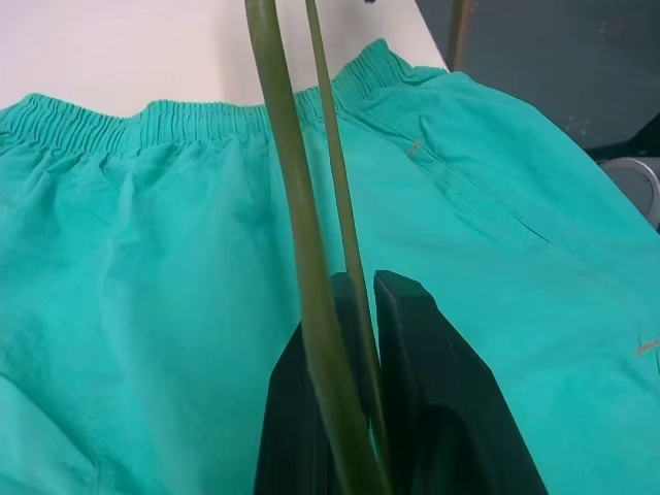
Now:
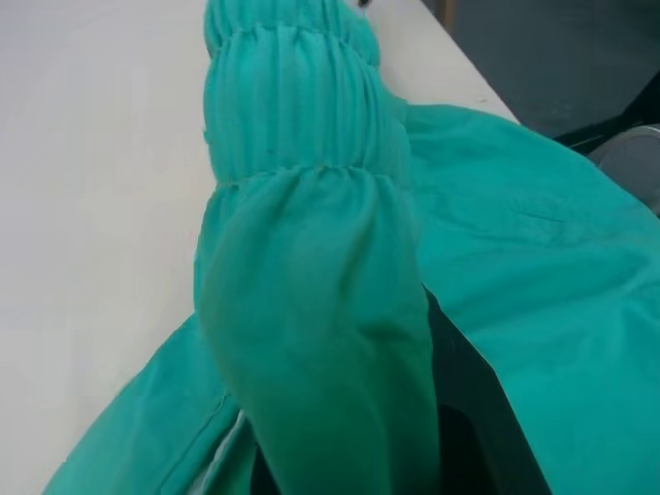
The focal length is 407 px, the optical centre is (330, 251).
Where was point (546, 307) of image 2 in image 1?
hidden
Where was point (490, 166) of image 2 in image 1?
[432, 174]
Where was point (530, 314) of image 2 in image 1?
hidden
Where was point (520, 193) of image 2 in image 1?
[456, 206]
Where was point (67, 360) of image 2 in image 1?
out of view
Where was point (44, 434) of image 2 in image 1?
out of view
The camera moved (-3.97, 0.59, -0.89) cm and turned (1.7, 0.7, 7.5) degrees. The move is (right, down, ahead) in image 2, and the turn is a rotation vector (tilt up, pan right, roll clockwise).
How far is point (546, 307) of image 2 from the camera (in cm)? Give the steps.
Same point in image 1: hidden, so can't triangulate
Depth by eye ≈ 16.6 cm
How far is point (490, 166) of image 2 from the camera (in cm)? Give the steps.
Same point in image 1: (432, 174)
Lens distortion: small
With the camera's turn undone = (432, 174) rotated by (-1.7, -0.7, -7.5) degrees = (416, 174)
Disparity in x = 416 - 490 = -74 px
Pixels from centre = 416 - 330 = 86 px
Depth = (focal length · move right - pixels from centre · move ahead) / disparity = (407 · (-3.97) - 86 · (-0.89)) / (-74) = (-1615.79 - (-76.54)) / (-74) = -1539.25 / (-74) = 20.8 cm
